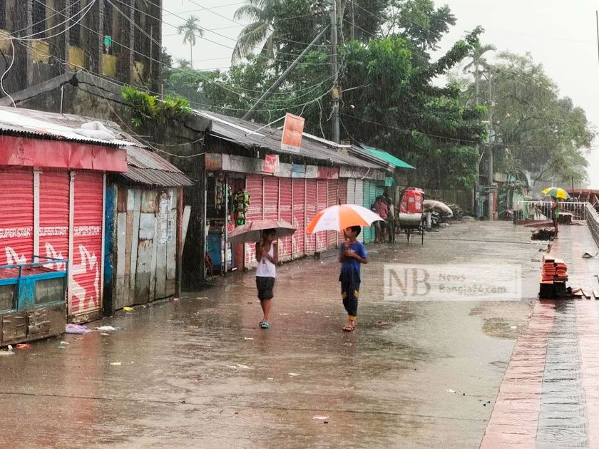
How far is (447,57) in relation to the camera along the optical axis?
39279 millimetres

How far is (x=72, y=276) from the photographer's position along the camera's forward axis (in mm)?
12601

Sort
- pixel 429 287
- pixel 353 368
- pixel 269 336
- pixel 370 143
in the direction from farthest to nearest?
pixel 370 143 > pixel 429 287 > pixel 269 336 > pixel 353 368

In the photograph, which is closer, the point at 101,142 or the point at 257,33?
the point at 101,142

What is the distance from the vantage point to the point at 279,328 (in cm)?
1242

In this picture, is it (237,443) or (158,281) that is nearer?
(237,443)

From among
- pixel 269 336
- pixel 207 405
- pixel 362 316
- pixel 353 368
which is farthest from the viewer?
pixel 362 316

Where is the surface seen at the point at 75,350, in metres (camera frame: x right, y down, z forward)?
(-2.74, 1.54, 10.32)

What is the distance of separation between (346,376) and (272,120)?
33.4 meters

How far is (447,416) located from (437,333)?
490 cm

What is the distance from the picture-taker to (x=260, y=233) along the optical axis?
42.0 ft

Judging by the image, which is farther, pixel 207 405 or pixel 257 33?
pixel 257 33

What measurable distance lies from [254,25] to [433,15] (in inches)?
394

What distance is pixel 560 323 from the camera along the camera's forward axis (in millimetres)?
12871

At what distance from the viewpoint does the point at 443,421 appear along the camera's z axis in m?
7.21

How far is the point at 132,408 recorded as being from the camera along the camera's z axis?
24.4 ft

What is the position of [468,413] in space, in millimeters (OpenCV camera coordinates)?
(1495, 1666, 7559)

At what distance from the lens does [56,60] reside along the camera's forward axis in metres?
31.3

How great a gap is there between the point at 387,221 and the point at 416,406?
24636 millimetres

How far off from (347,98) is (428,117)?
12.7 feet

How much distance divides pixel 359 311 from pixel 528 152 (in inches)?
2392

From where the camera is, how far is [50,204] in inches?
480

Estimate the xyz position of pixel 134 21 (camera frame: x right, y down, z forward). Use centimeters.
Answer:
(-712, -878, 3646)
